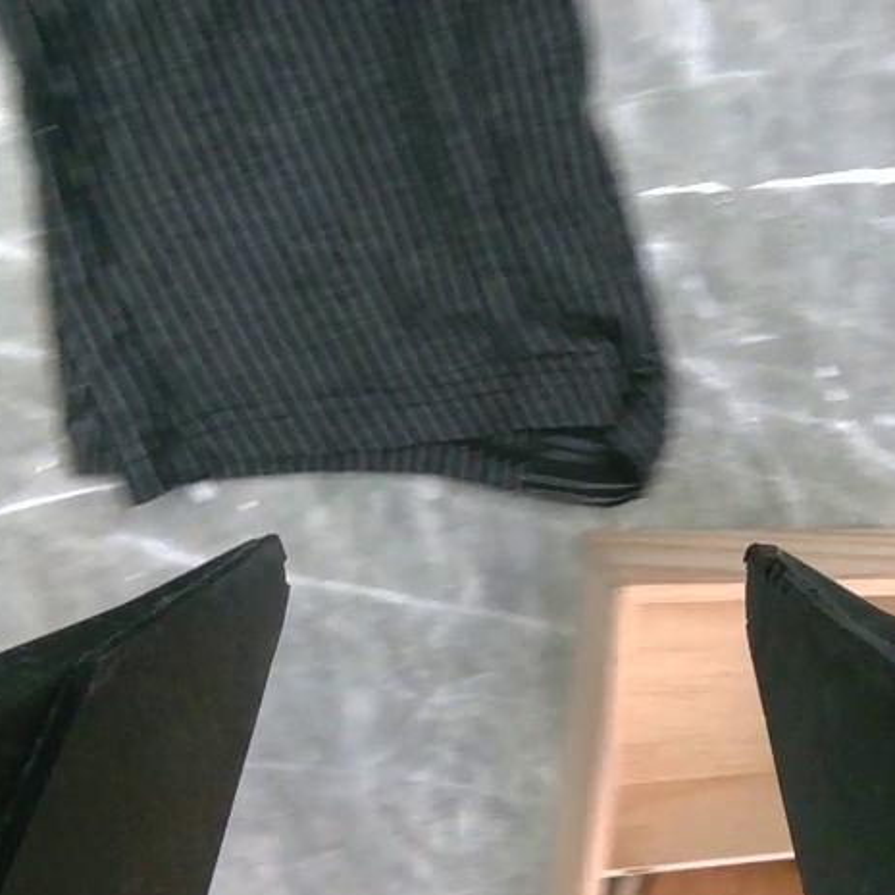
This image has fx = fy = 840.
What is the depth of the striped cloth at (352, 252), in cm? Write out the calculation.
Actual size ~ 17.9 cm
Endpoints: (49, 252), (634, 252)
Apparent size = 634 - 49 = 585 px
Distance from the camera = focal length * actual size / apparent size = 840 * 17.9 / 585 = 25.7 cm
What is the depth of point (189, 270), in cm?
25.2
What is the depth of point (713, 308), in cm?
29.8
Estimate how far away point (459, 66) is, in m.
0.247
